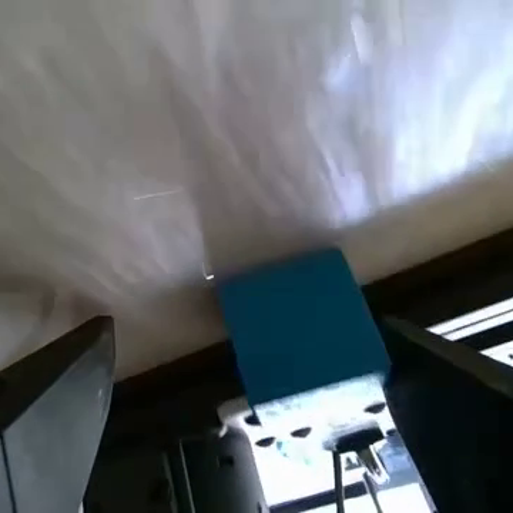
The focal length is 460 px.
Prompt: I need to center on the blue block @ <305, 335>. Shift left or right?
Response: right

